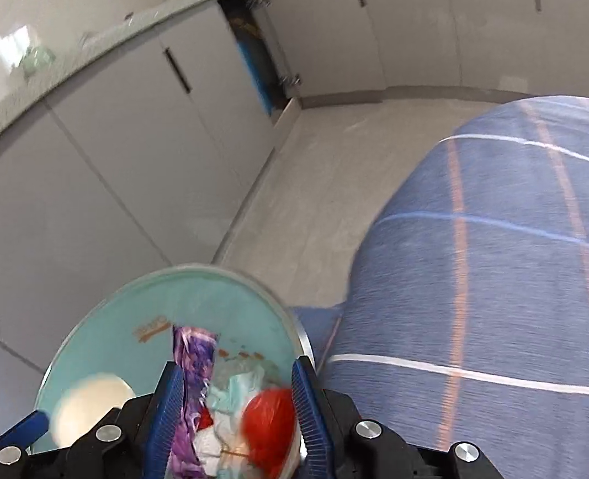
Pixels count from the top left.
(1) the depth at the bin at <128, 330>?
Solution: About 26.9cm.
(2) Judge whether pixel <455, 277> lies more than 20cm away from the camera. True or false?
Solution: False.
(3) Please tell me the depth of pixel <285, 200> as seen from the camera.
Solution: About 126.7cm.
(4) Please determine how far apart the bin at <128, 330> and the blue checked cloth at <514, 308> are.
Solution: About 29.2cm.
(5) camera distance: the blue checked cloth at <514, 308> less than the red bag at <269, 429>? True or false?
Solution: True.
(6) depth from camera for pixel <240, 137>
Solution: About 116.7cm.
